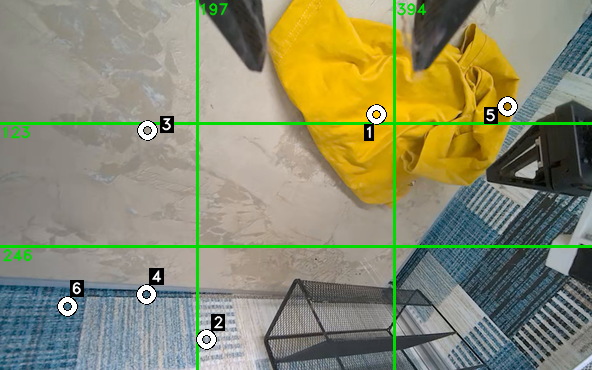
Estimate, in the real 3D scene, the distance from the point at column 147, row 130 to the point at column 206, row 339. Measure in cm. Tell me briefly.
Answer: Roughly 28.8 cm in a straight line.
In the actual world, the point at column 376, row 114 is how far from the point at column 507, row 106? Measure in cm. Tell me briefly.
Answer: roughly 20.0 cm
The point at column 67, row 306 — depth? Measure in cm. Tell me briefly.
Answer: About 40.5 cm from the camera.
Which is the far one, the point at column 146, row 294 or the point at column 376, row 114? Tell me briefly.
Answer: The point at column 146, row 294.
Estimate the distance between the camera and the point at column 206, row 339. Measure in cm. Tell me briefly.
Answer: About 44.6 cm.
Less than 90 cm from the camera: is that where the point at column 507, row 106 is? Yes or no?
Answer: yes
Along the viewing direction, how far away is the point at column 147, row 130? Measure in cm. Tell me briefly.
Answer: It's 34.4 cm away.
